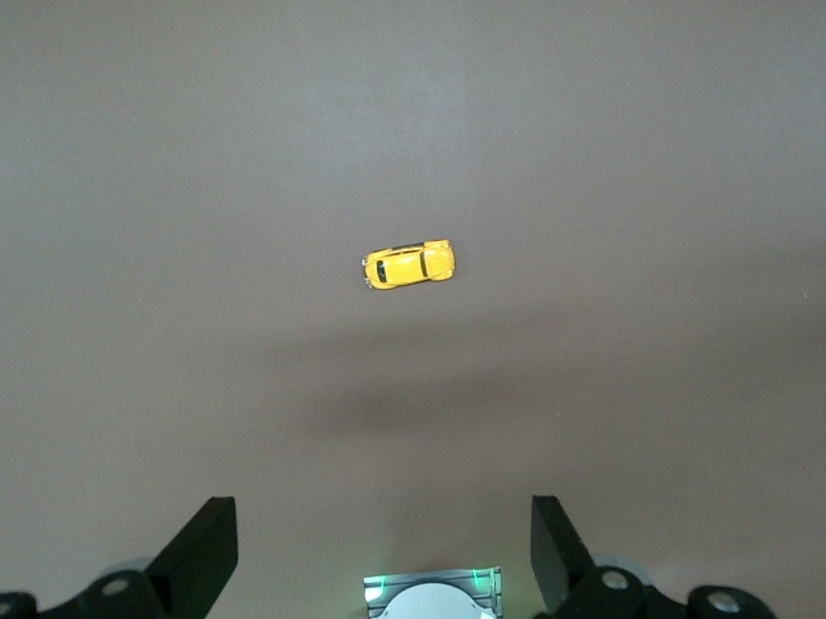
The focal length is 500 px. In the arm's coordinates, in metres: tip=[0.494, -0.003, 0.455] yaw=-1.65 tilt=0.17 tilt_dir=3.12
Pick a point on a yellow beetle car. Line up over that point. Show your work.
Yellow beetle car: pixel (405, 265)
Where the gripper would land: (404, 275)
Offset right in the picture ≈ 0.002 m
Offset up in the picture ≈ 0.012 m
Picture right, in the arm's axes = (cos(yaw), sin(yaw)) = (cos(-1.65), sin(-1.65)) = (-0.079, -0.997)
Picture up, in the arm's axes = (-sin(yaw), cos(yaw)) = (0.997, -0.079)
Move = offset right · picture right + offset up · picture up = 0.002 · (-0.079, -0.997) + 0.012 · (0.997, -0.079) = (0.012, -0.003) m
Goal = tip + move = (0.494, -0.003) + (0.012, -0.003) = (0.506, -0.006) m
Length of the move = √(0.012² + (-0.003)²) = 0.012 m
Lined up already (within 0.02 m)? 0.012 < 0.02, so yes
